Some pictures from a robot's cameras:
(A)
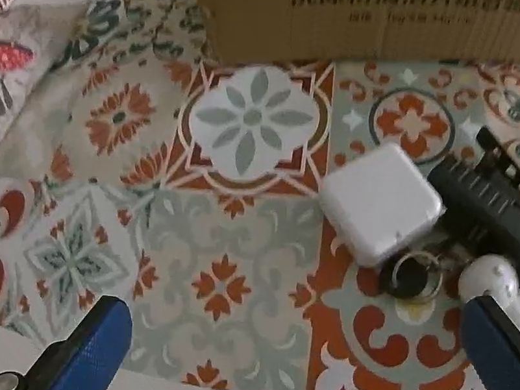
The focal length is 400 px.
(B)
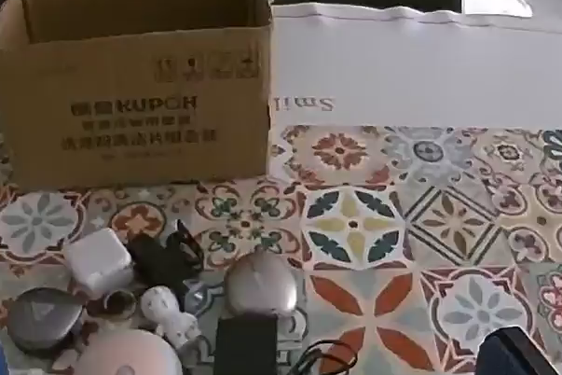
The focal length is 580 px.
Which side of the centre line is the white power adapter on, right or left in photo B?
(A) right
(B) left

B

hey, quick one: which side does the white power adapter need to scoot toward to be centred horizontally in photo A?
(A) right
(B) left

B

